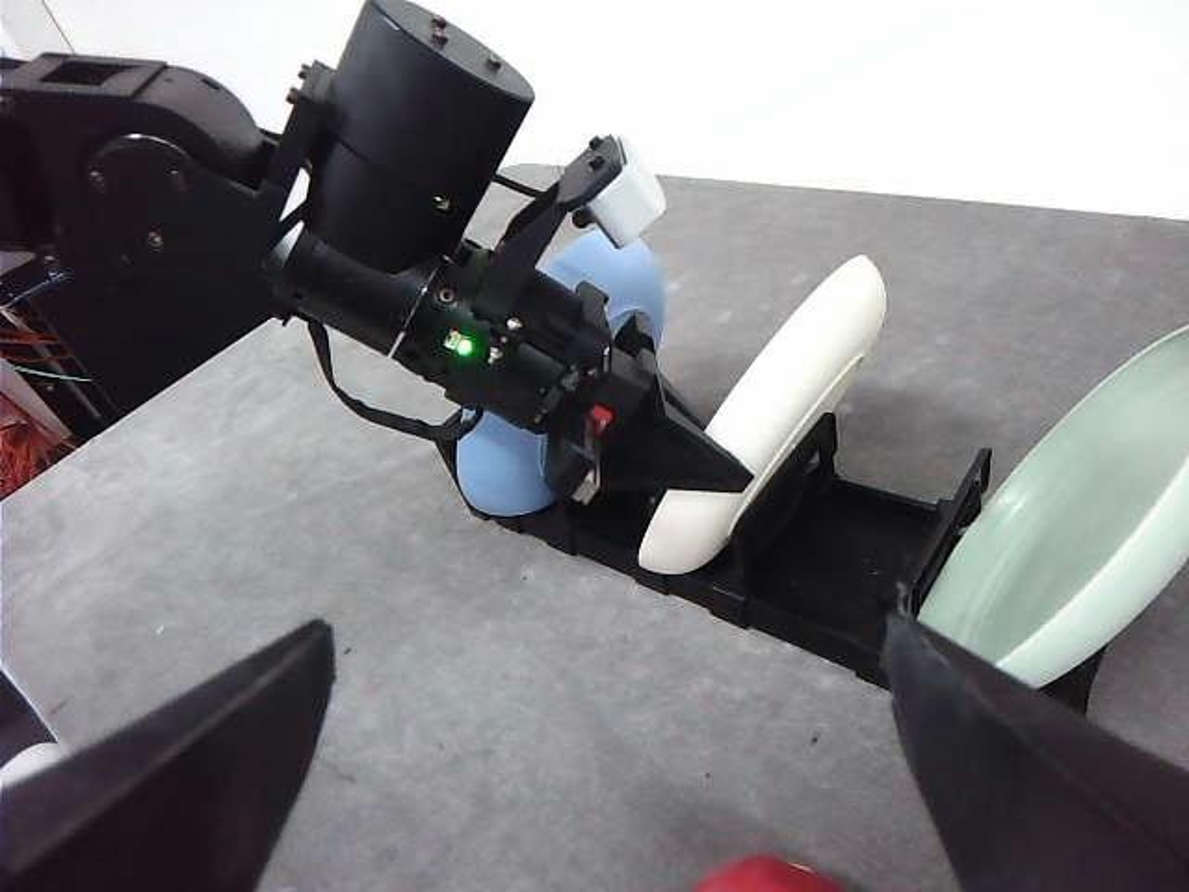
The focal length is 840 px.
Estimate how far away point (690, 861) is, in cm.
39.3
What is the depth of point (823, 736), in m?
0.422
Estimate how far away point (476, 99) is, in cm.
28.9
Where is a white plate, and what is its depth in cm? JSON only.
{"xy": [803, 370], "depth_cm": 36.6}
